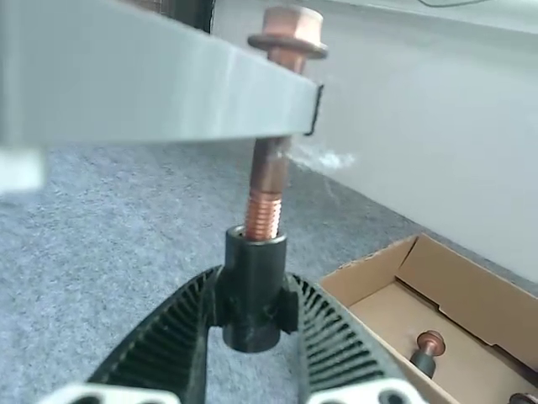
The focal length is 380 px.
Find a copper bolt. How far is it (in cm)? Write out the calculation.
Pixel: (430, 341)
Opposite edges: (431, 330), (431, 355)
Apparent size = 355 - 330 = 25 px
True size ≈ 1.9 cm
Depth = focal length × true size / apparent size = 380 × 1.9 / 25 = 28.9 cm
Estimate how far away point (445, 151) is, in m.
0.464
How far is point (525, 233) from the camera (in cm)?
42.2
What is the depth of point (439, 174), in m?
0.476
